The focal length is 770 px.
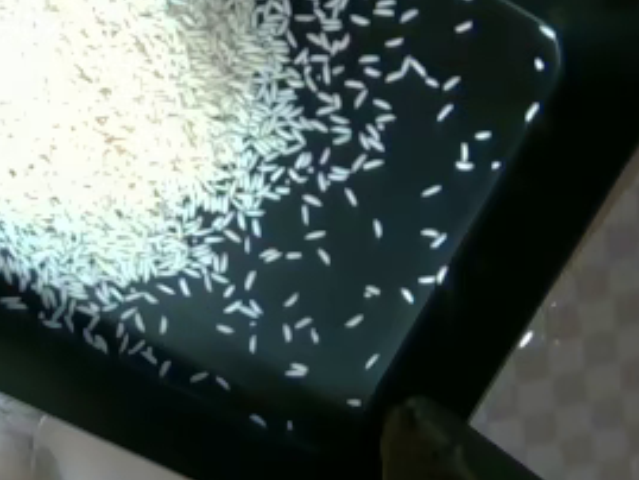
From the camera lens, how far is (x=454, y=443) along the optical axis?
0.084m

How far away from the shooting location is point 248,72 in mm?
249

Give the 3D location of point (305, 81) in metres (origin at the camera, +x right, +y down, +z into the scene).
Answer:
(-0.005, -0.052, 0.254)

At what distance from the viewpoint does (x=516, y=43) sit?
0.883 ft

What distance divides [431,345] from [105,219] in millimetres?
120

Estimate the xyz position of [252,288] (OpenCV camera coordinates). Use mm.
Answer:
(-24, 16, 268)

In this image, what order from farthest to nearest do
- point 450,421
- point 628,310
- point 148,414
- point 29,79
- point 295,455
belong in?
point 628,310 > point 295,455 > point 148,414 > point 29,79 > point 450,421

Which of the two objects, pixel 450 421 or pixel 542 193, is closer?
pixel 450 421

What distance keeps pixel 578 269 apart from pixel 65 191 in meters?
0.181

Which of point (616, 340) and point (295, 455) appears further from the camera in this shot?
point (616, 340)

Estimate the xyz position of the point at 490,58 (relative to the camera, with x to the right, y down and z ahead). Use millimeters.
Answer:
(56, -61, 268)

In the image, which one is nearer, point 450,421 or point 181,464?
point 450,421

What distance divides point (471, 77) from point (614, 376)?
12.4 centimetres

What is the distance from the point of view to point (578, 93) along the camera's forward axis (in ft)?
0.885

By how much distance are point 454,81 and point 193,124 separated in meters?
0.089

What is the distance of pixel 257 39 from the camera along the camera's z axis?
0.809 ft

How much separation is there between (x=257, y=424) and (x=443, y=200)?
0.333 feet

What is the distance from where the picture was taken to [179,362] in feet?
0.881

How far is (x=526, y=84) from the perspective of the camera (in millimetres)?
273

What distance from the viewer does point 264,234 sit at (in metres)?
0.264

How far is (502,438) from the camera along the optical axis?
12.03 inches

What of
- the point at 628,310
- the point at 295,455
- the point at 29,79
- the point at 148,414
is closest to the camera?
the point at 29,79

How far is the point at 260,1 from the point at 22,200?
101 millimetres
